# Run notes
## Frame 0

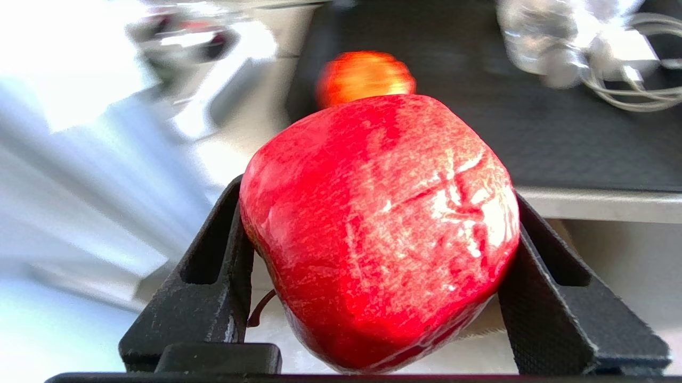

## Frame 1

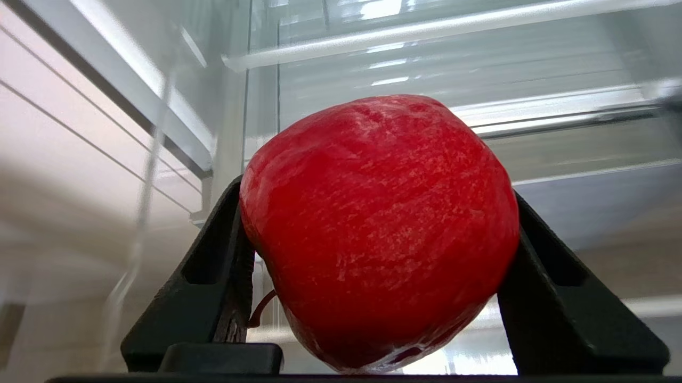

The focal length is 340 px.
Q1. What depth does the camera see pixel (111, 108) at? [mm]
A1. 375 mm.

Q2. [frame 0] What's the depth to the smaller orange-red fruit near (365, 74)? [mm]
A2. 332 mm.

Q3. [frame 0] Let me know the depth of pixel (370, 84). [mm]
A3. 325 mm.

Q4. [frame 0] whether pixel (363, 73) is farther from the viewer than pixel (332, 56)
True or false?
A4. False.

